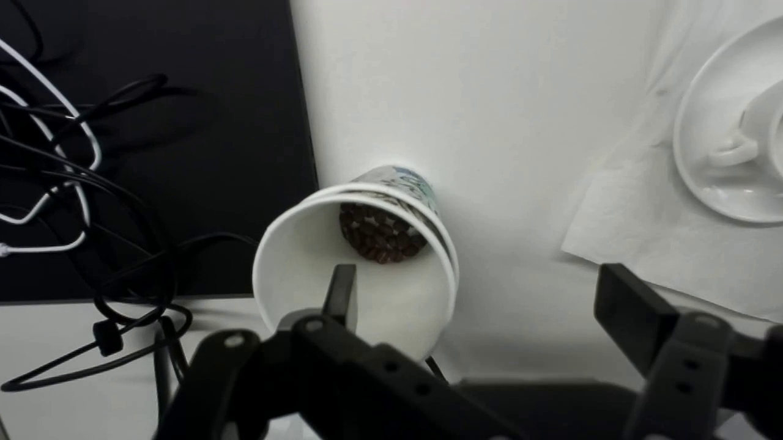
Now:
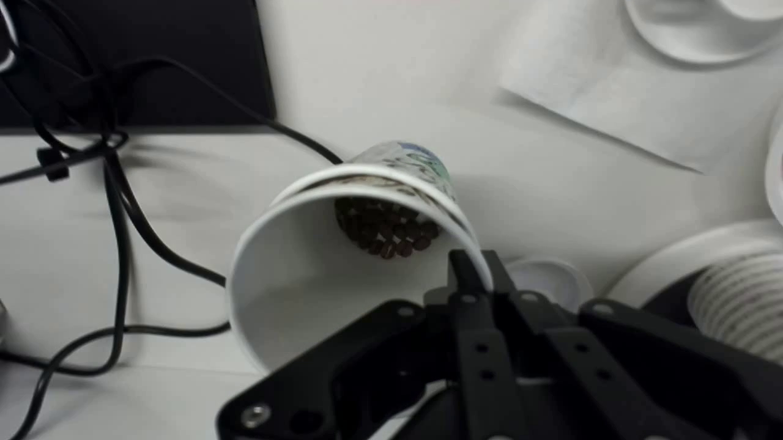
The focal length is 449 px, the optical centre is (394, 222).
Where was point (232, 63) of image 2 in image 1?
hidden
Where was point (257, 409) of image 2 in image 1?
on the gripper
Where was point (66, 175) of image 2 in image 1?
[119, 348]
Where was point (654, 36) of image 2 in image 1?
[711, 199]
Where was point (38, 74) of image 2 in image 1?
[105, 252]
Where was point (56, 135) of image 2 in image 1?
[114, 307]
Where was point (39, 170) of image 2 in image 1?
[93, 344]
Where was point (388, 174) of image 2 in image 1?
moved
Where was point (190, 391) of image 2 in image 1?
out of view
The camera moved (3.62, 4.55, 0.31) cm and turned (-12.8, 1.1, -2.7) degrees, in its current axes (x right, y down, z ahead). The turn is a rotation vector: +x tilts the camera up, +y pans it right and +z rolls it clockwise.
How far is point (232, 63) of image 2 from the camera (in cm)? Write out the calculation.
Same point in image 1: hidden, so can't triangulate
Depth: about 31.0 cm
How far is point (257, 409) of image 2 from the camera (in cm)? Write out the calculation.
Same point in image 1: it moves with the camera, so can't triangulate
Depth: about 8.6 cm
